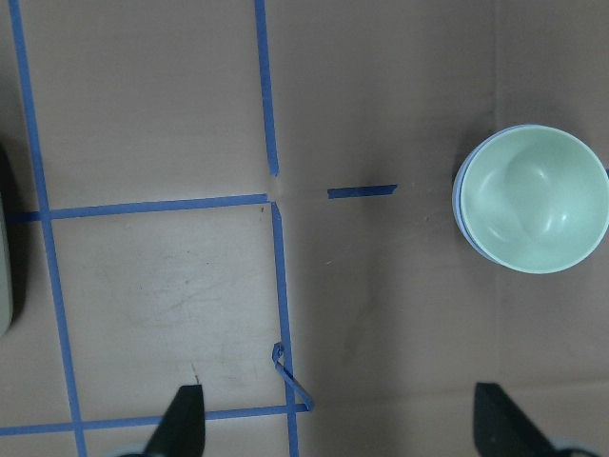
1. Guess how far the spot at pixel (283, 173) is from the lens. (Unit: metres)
About 0.461 metres.
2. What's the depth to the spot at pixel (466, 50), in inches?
17.7 inches from the camera.
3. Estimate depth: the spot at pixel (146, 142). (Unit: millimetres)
Somewhere near 451 millimetres.
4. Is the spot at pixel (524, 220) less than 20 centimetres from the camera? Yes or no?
No
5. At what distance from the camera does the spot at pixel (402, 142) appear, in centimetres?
Roughly 46.0 centimetres.
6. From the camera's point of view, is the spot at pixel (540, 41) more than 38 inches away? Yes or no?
No
